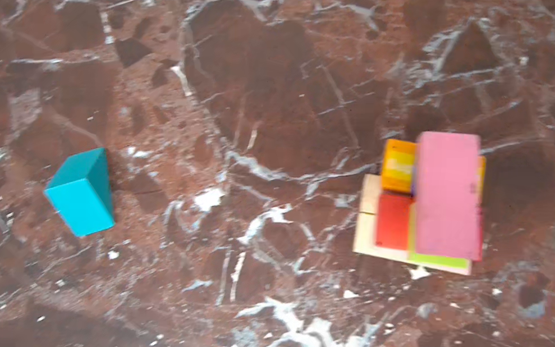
Which object lies further away from the lens, the surface at (341, 304) or the tower seen at (445, 200)?
The farther one is the surface at (341, 304).
Can you measure the surface at (341, 304) to the tower seen at (445, 200)?
About 108 millimetres apart.
Distance of the surface at (220, 260) relative to the surface at (246, 163)?
Roughly 67 millimetres.
Guess how far the surface at (280, 99) is from the lens.
Roughly 289 millimetres from the viewpoint.
How far from the camera would you say the surface at (196, 182) is?
About 288 millimetres.
Looking at this photo, what's the depth of the surface at (220, 260)?
I'd say 276 millimetres.
depth from camera for the surface at (491, 7)
Estimated at 276 millimetres.
